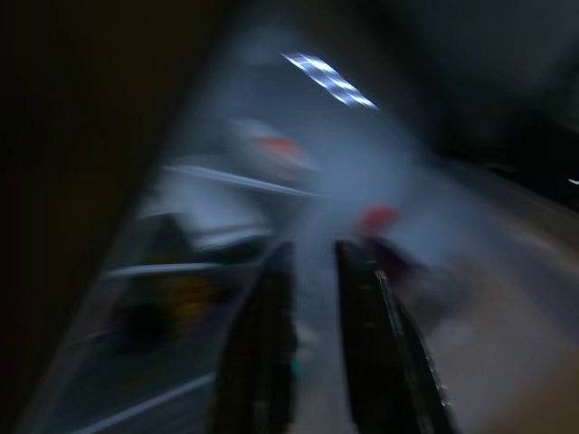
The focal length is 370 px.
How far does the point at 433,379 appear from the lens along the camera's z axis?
0.068 metres

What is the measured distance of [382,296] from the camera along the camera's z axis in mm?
81

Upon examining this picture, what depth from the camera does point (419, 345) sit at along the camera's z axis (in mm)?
73

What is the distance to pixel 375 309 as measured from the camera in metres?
0.078

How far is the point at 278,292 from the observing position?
0.081 metres

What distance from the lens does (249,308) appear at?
0.262 feet

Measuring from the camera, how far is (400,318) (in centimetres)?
7.7
